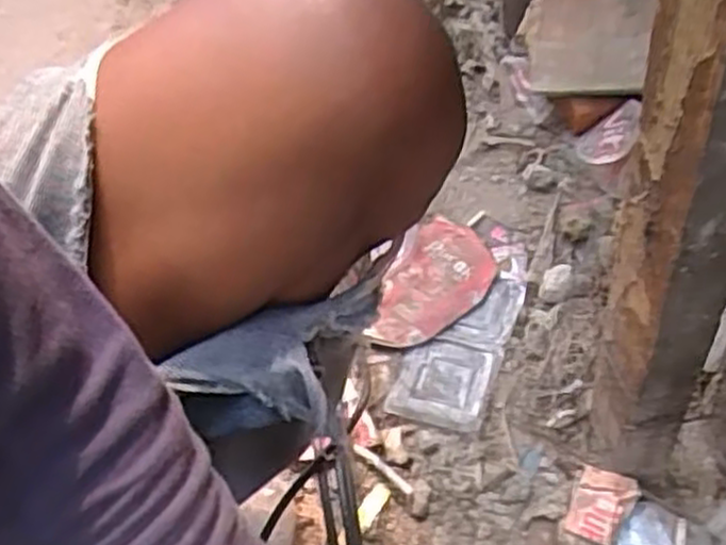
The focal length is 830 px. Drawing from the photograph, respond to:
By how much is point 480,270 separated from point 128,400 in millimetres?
495

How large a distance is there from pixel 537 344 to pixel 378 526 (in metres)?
0.201

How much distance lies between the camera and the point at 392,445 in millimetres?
658

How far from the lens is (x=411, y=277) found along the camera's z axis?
0.741 m

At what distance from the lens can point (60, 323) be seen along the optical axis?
0.262 m

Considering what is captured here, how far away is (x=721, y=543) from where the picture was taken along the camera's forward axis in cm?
58.1

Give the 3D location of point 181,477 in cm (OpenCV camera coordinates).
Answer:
(-5.9, 6.8, 27.8)

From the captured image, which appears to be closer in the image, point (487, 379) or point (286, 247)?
point (286, 247)

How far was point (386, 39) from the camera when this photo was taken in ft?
1.027

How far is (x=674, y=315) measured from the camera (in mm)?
441

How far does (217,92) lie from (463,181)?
51.2cm

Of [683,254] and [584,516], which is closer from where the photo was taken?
[683,254]

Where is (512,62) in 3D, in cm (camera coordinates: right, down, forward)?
(15.7, -22.0, 86.3)

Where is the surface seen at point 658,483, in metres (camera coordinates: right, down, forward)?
(0.227, 0.163, 0.621)

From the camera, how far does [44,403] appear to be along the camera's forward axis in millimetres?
251

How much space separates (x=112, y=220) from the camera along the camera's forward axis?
34.0 cm

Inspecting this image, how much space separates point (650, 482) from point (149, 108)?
0.472 meters

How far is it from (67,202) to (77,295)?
69mm

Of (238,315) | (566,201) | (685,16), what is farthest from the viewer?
(566,201)

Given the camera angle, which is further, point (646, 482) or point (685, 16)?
point (646, 482)

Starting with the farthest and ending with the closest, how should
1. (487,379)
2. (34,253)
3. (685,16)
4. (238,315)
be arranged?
(487,379), (238,315), (685,16), (34,253)

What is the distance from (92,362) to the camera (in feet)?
0.887

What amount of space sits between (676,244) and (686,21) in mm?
113
